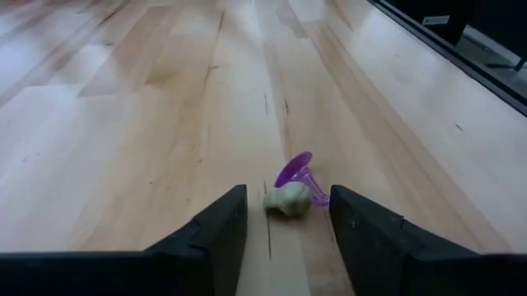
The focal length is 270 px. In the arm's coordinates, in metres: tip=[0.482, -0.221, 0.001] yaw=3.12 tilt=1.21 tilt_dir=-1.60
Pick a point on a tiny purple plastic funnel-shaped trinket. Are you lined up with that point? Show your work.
Tiny purple plastic funnel-shaped trinket: pixel (298, 174)
Where the gripper would land, going straight down: (290, 196)
Offset right in the picture ≈ 0.004 m
Offset up in the picture ≈ 0.006 m
Picture right, in the arm's axes = (cos(yaw), sin(yaw)) = (cos(3.12), sin(3.12)) = (-1.000, 0.022)
Picture up, in the arm's axes = (-sin(yaw), cos(yaw)) = (-0.022, -1.000)
Move = offset right × picture right + offset up × picture up = 0.004 × (-1.000, 0.022) + 0.006 × (-0.022, -1.000) = (-0.004, -0.006) m
New position = tip + move = (0.482, -0.221) + (-0.004, -0.006) = (0.478, -0.227) m
Length of the move = √((-0.004)² + (-0.006)²) = 0.007 m
Lined up (within 0.02 m)? 0.007 < 0.02, so yes
